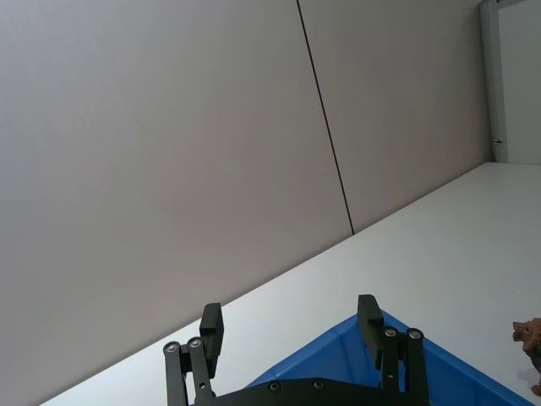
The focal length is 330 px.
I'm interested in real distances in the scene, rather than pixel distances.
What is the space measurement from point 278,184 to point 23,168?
348 mm

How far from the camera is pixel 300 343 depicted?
426 millimetres

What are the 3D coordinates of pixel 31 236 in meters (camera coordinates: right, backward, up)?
(-0.294, -0.404, -0.047)

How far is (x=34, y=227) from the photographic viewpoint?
1.324 feet

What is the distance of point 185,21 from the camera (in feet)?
1.498

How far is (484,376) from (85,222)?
1.476 feet

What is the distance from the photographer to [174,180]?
0.473 m

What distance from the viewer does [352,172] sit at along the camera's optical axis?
625mm

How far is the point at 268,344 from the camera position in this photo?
43.9 cm

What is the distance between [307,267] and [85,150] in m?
0.387

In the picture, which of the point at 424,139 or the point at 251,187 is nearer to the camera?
the point at 251,187

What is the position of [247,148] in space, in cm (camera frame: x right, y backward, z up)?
(-3.9, -52.1, 7.7)

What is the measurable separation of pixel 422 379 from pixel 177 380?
0.098 m

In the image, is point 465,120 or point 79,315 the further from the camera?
point 465,120

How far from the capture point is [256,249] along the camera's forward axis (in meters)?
0.552

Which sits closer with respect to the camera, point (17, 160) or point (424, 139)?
point (17, 160)

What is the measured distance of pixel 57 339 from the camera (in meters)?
0.435
